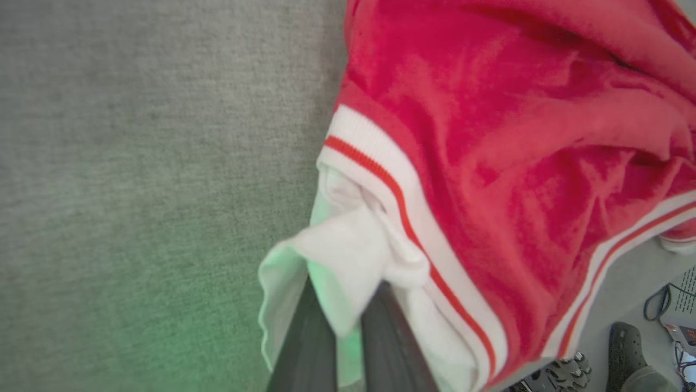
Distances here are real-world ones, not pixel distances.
point (284, 175) distance from point (187, 61): 5.0 cm
point (286, 30) z-depth: 9.6 cm
depth of point (169, 378): 9.1 cm
